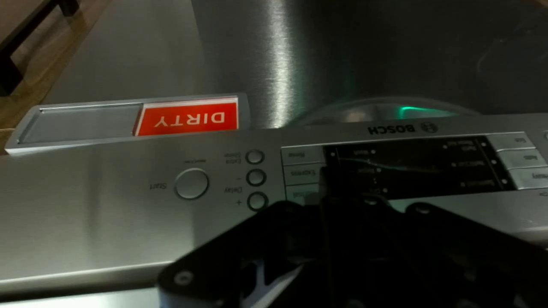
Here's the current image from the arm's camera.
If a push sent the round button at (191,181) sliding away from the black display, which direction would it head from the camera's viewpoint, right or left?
left
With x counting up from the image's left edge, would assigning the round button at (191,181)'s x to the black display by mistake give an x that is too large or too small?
too small
